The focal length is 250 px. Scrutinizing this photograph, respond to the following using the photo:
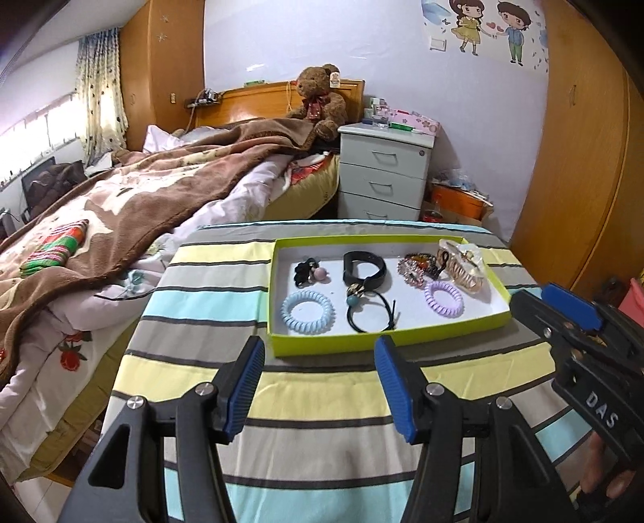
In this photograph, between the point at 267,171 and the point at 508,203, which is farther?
the point at 508,203

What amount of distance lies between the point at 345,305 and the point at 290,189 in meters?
0.695

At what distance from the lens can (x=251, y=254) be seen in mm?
336

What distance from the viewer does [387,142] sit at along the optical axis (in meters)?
0.863

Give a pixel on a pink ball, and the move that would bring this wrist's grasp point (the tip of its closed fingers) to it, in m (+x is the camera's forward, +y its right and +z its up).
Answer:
(320, 273), offset (0.157, 0.003, 0.038)

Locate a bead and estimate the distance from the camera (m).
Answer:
(370, 309), 0.260 m

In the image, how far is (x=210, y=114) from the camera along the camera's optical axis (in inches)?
61.98

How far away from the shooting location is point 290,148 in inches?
34.66

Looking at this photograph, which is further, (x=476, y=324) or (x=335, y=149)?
(x=335, y=149)

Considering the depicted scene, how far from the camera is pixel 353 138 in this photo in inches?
35.89

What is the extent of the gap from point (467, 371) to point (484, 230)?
1.134 feet

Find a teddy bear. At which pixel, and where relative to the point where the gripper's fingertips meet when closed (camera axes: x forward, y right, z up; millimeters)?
(322, 100), offset (856, 21, 893)

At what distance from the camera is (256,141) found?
0.903 meters

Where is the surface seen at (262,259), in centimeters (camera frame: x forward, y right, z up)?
(32.7, -7.6, 2.4)

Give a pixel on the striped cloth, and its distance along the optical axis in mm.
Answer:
(322,402), 186 mm

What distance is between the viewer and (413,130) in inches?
38.46

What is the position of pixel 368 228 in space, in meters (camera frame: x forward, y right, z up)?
(0.392, 0.081, 0.078)

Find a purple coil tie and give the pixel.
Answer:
(444, 297)

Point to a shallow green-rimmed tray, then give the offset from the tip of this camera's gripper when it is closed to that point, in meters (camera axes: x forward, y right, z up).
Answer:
(330, 344), offset (0.076, 0.010, -0.023)

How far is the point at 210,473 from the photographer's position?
0.140 ft

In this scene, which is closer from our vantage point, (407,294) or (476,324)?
(476,324)

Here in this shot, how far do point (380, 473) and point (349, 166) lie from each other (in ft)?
3.511

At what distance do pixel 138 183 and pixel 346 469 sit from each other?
120.5cm
